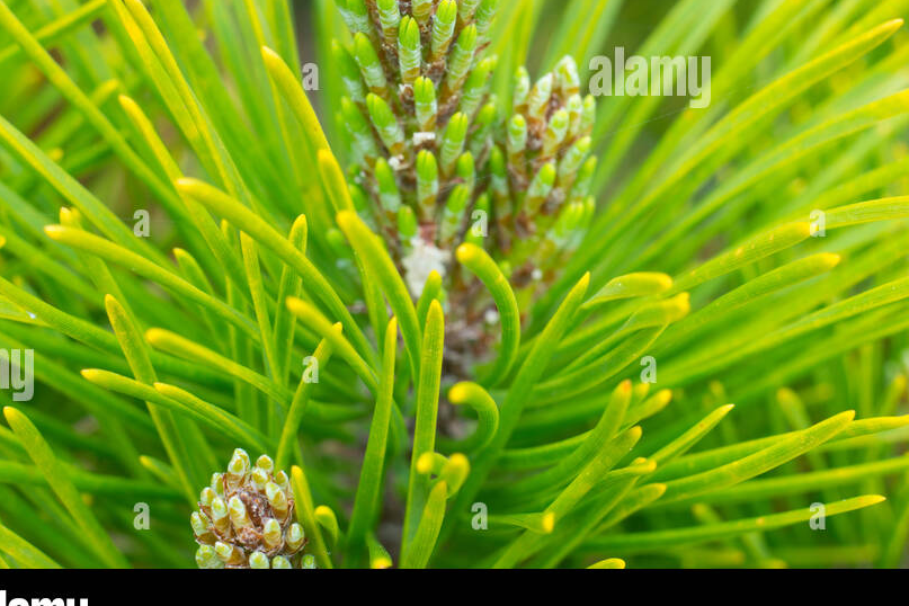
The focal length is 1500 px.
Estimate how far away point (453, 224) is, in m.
0.140
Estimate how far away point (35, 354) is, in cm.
13.4
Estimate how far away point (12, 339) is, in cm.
13.3
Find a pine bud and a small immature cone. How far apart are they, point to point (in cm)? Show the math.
Pine bud: at (248, 518), depth ≈ 12.9 cm
Small immature cone: at (444, 94), depth ≈ 13.7 cm
Difference across the image ≈ 4.0 cm
Depth difference = 13.7 - 12.9 = 0.8 cm
Total distance = sqrt(difference across the image^2 + depth difference^2) = sqrt(4.0^2 + 0.8^2) = 4.1 cm
